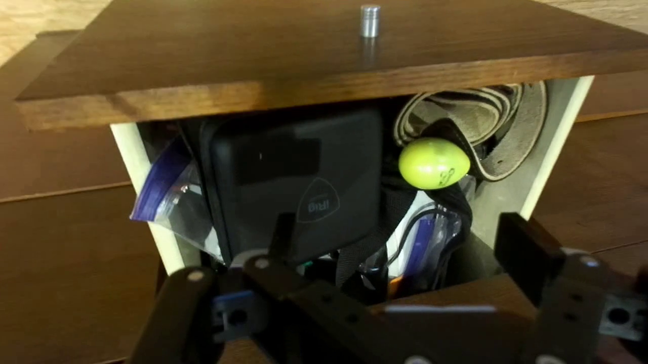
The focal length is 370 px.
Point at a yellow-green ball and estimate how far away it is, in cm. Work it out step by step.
Position in the image: (433, 161)
Opposite edges: (399, 163), (470, 163)
Size in the image = 470 − 399 = 71 px
Physical size ≈ 5.1 cm
Depth = focal length × physical size / size in the image = 370 × 5.1 / 71 = 26.6 cm
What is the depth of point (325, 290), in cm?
9.4
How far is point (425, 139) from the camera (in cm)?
26.0
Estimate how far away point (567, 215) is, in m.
0.39
